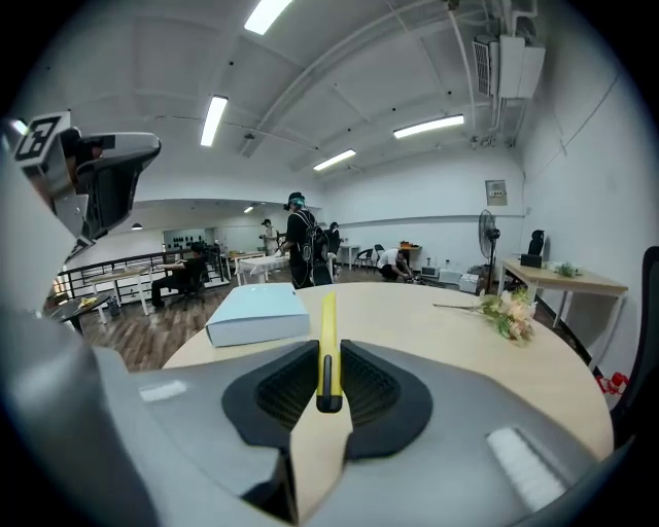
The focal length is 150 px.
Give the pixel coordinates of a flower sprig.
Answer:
(510,312)

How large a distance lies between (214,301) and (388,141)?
5.11 meters

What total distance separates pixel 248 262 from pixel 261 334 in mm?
1704

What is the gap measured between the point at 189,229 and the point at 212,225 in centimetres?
92.4

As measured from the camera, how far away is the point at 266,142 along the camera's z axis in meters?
3.05

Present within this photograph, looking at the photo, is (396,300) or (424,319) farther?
(396,300)

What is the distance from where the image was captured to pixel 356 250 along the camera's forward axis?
17.007 feet

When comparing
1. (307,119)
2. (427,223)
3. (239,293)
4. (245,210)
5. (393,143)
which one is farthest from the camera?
(245,210)

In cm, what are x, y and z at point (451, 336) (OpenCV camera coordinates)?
(29.4, 17.6, 30.1)

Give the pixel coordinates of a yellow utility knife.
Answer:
(327, 320)

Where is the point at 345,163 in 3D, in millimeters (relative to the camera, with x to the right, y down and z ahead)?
(450, -2991, 4158)

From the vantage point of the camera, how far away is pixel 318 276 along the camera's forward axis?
68.03 inches

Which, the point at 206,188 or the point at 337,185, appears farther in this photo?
the point at 337,185

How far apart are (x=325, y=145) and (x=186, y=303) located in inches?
186.01

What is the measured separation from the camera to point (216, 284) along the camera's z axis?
323.7 cm

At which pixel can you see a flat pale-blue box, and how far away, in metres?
[258,312], 0.353 metres

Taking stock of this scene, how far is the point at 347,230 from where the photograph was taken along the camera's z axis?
533.9cm

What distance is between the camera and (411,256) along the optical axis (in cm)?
411.1

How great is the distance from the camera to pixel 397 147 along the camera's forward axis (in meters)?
3.24

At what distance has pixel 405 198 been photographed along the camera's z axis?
149.34 inches
